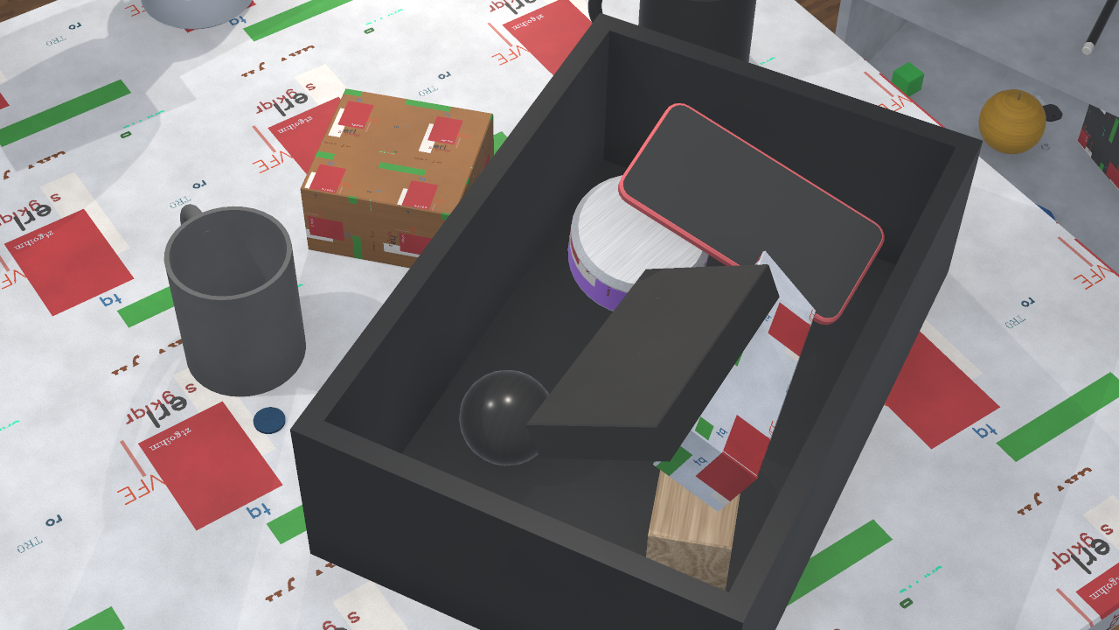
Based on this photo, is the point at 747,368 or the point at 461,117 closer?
the point at 747,368

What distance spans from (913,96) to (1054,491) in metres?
1.33

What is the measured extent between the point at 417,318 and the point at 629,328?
0.12 metres

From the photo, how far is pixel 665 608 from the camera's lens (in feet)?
3.01

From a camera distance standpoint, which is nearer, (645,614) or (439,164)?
(645,614)

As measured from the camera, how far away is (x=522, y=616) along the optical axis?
3.252ft

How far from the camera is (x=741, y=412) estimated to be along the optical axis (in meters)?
0.98

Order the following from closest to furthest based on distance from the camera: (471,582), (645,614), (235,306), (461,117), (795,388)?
(645,614)
(471,582)
(235,306)
(795,388)
(461,117)

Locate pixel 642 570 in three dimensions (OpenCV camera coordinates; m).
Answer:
(0.041, 0.128, 0.911)

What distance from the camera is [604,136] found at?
4.092ft

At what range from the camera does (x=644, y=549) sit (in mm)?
1058

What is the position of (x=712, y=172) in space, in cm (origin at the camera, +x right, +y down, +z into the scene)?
(9.2, -8.5, 109.1)

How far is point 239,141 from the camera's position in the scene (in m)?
1.28

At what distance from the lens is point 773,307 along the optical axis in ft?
3.45

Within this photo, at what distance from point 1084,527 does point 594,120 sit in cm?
40.8

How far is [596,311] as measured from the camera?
1.18 meters

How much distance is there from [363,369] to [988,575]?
38.0 cm
